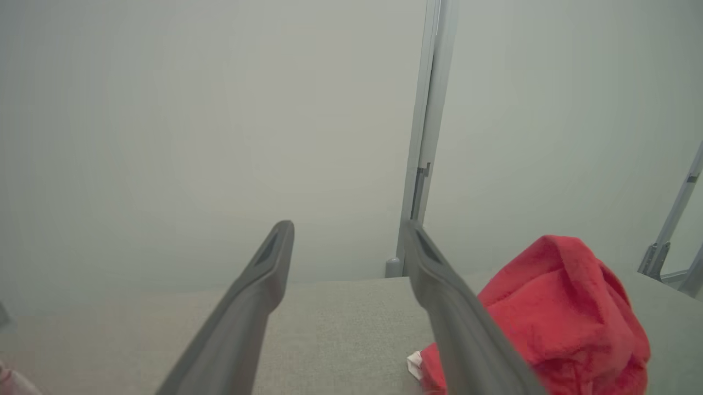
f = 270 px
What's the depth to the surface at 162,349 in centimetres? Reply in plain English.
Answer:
Looking through the camera, the surface at 162,349 is about 28.0 cm away.
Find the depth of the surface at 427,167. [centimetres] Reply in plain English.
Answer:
Along the camera's viewing axis, the surface at 427,167 is 68.3 cm out.
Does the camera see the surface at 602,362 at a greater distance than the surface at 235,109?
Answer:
No.
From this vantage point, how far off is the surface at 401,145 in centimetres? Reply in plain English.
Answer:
The camera sees the surface at 401,145 at a depth of 64.1 cm.
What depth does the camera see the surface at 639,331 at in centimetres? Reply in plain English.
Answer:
In camera coordinates, the surface at 639,331 has a depth of 21.6 cm.
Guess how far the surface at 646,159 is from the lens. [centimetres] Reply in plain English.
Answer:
From the viewpoint of this photo, the surface at 646,159 is 80.5 cm away.
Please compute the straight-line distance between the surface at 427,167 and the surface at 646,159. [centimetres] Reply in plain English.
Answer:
Measured in 3D, the distance from the surface at 427,167 to the surface at 646,159 is 74.6 cm.
